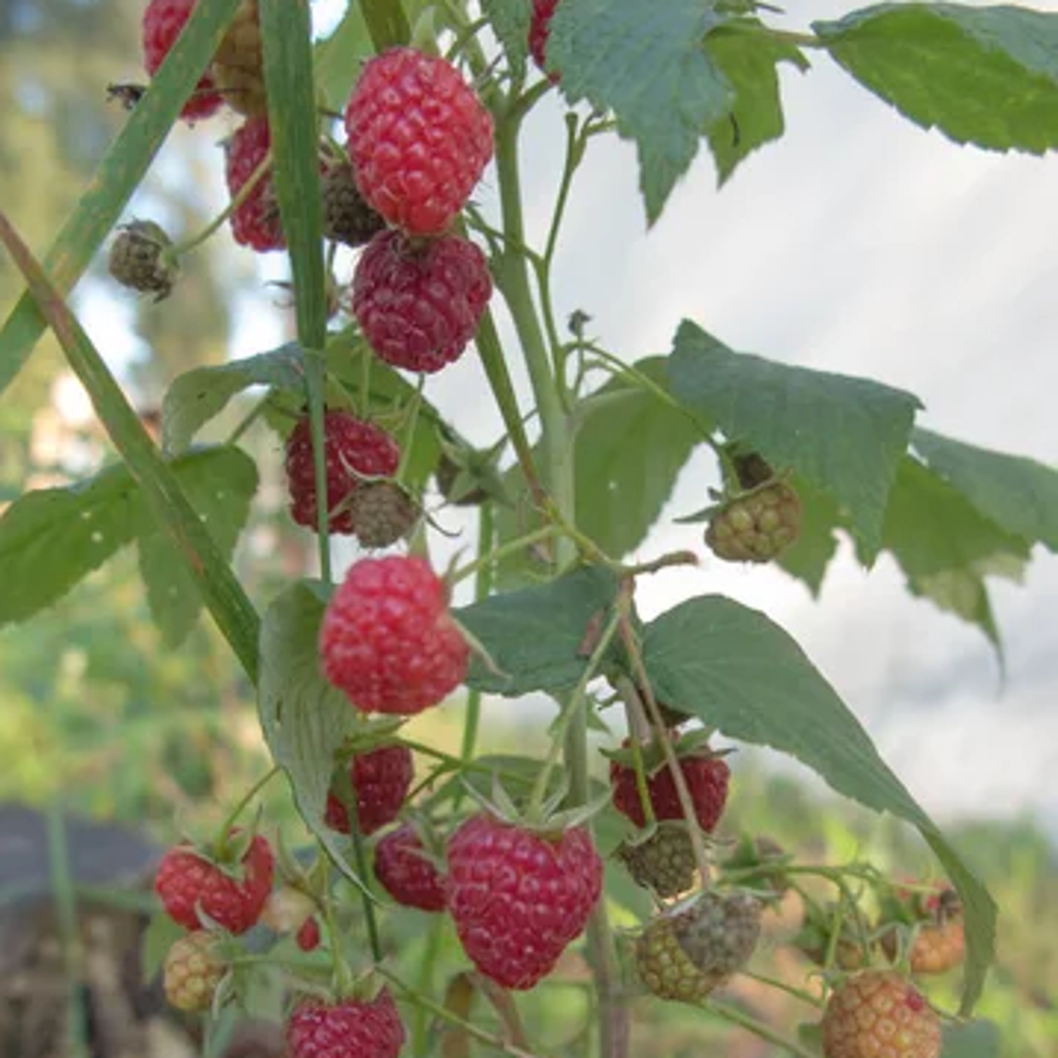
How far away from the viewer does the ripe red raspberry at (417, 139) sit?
9.6 in
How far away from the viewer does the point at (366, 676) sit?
8.9 in
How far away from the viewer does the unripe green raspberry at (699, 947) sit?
10.3 in
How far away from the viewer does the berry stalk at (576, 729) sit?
10.9 in
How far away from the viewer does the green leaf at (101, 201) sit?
9.9 in
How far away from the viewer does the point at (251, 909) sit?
11.8 in
